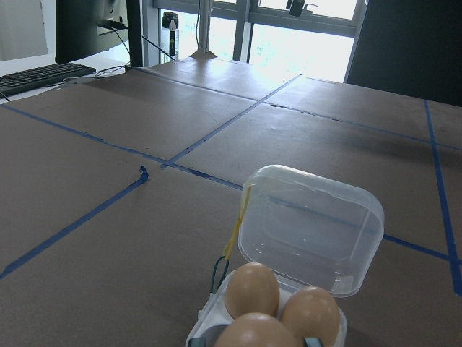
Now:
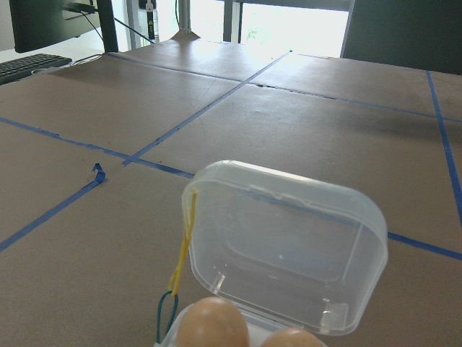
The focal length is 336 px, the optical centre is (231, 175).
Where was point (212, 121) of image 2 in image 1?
[233, 134]
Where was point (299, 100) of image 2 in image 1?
[309, 120]
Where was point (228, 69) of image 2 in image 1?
[244, 89]
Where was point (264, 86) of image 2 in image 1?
[277, 106]
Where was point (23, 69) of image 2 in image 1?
[52, 76]
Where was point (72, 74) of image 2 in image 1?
[105, 85]
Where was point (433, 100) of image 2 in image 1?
[428, 127]
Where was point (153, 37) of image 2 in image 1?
[173, 54]
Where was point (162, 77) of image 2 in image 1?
[186, 93]
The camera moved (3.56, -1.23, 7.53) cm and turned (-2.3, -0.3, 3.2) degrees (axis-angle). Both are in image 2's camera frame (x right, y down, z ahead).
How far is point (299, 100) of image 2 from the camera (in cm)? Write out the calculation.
Match in image 1: (309, 120)
Lens distortion: small
With the camera's turn undone = (309, 120) rotated by (2.3, 0.3, -3.2) degrees = (308, 102)
Shift in x = 308 - 299 = 9 px, too small to triangulate
Depth ≈ 68.1 cm
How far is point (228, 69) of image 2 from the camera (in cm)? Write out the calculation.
Match in image 1: (244, 89)
Lens distortion: small
With the camera's turn undone = (244, 89) rotated by (2.3, 0.3, -3.2) degrees = (241, 74)
Shift in x = 241 - 228 = 13 px
Pixels from centre = 241 - 231 = 10 px
Depth = (focal length · move right - pixels from centre · move ahead) / shift = (336 · 3.56 - 10 · 7.53) / 13 = (1196.16 - 75.3) / 13 = 1120.86 / 13 = 86.2 cm
